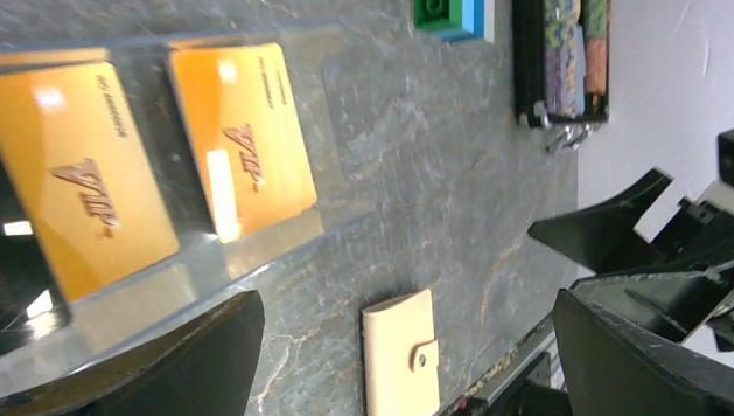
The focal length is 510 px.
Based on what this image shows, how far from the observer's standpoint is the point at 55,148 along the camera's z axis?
20.4 cm

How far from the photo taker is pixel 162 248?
0.787 feet

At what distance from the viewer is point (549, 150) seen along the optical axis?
63.7 centimetres

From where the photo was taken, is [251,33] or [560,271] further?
[560,271]

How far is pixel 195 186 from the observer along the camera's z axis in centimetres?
25.6

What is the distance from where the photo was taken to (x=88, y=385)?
0.083 meters

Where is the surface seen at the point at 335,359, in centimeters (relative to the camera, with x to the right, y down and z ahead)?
(-2.1, 10.2, 33.7)

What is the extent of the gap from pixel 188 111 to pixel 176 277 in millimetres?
79

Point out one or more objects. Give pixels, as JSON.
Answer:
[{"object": "clear plastic tray", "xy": [263, 242]}]

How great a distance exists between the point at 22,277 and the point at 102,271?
0.044 metres

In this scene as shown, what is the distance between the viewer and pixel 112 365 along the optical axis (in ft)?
0.305

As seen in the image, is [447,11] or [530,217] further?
[530,217]

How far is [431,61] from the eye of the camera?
1.374 ft

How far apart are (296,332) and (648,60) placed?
67.1 cm

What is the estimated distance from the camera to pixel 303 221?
312 millimetres

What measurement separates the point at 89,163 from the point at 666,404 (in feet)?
0.708

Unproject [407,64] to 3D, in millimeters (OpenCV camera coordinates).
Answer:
(32, -109, 393)

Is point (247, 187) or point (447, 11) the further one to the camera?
point (447, 11)
